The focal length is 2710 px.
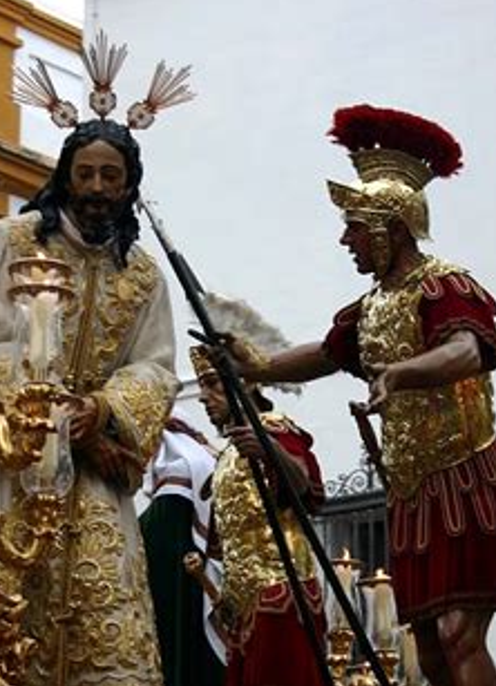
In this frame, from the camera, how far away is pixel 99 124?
285 inches

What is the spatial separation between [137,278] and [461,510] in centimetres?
108

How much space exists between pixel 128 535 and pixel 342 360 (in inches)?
36.9

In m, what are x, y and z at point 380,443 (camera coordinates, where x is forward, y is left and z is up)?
(7.59, -0.37, -0.28)

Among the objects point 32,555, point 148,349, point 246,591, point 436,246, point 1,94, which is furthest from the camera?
point 1,94

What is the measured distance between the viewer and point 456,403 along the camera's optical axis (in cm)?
738

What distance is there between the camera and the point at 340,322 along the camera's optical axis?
7.69 metres

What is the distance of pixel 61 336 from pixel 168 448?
10.3 ft

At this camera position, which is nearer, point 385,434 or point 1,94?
point 385,434

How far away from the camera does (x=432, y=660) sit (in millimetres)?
7330

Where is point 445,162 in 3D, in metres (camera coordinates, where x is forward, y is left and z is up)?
(7.82, -0.57, 0.52)

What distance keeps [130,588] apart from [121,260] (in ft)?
3.01

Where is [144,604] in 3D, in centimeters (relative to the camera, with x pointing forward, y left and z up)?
(704, 27, -68)

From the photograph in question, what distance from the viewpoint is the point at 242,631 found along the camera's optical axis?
857cm

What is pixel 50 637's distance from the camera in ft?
22.5

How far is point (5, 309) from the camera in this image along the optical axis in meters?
7.21

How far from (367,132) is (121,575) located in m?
1.55

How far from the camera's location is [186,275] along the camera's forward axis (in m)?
7.02

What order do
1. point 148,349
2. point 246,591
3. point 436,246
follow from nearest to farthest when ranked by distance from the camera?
1. point 148,349
2. point 246,591
3. point 436,246

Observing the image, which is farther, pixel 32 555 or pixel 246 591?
pixel 246 591

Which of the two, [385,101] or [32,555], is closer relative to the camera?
[32,555]

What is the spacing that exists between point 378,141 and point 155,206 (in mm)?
5674

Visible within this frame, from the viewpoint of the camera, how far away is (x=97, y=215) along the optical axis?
7.28 metres
